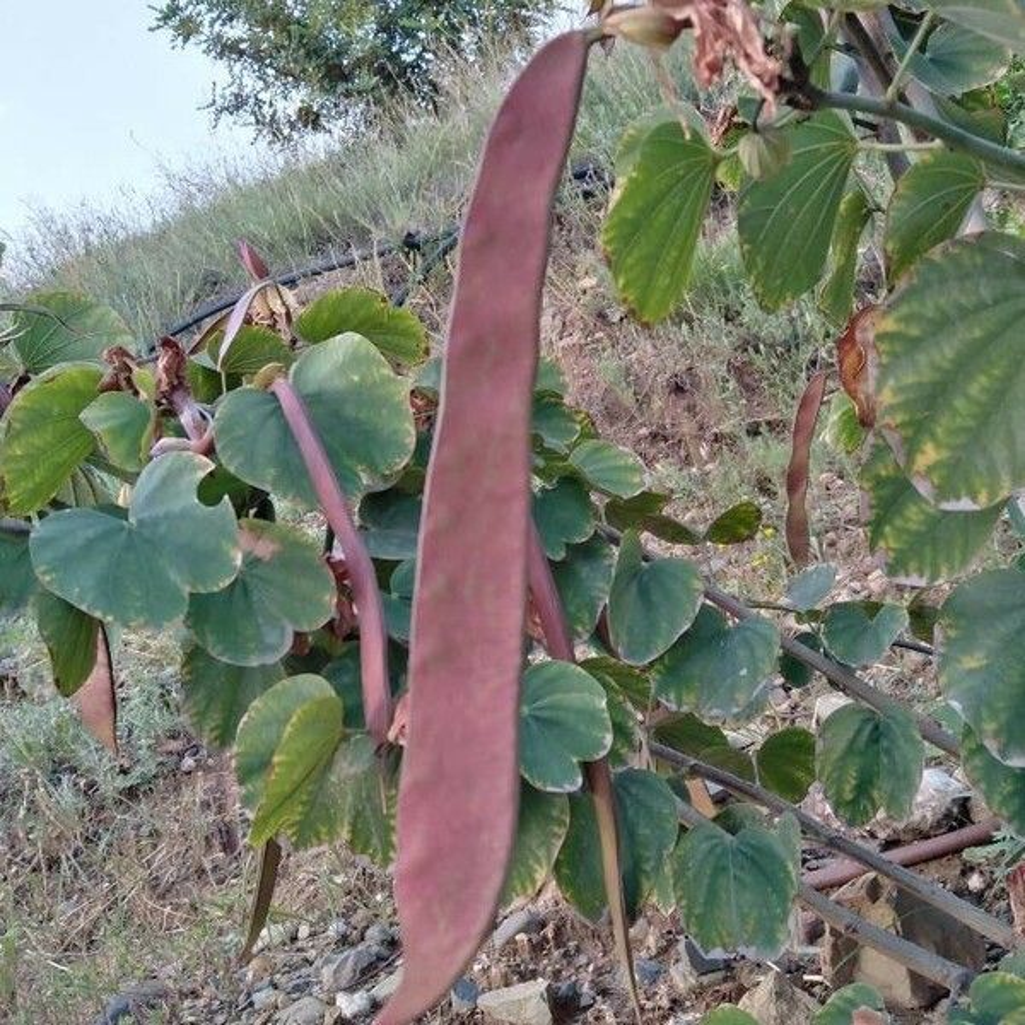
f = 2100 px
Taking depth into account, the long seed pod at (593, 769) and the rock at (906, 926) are 564 mm apart.
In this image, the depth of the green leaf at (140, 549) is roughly 717 mm.
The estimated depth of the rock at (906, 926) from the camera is 1200 mm.
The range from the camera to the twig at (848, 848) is 913 mm.
